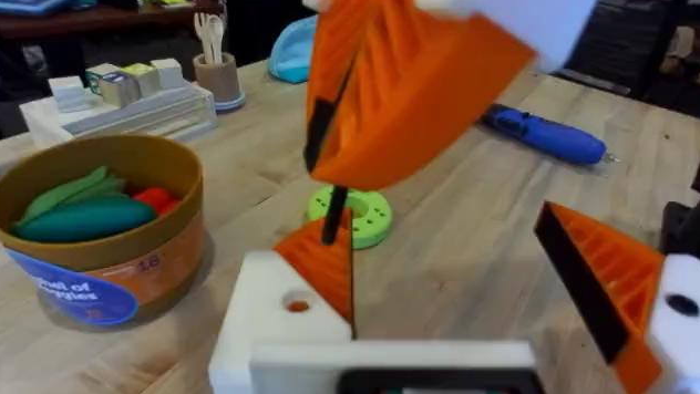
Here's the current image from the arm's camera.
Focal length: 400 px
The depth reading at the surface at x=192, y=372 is 28.5 cm.
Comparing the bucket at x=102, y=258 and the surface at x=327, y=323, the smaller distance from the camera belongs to the surface at x=327, y=323.
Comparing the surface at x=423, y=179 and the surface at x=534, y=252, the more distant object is the surface at x=423, y=179.
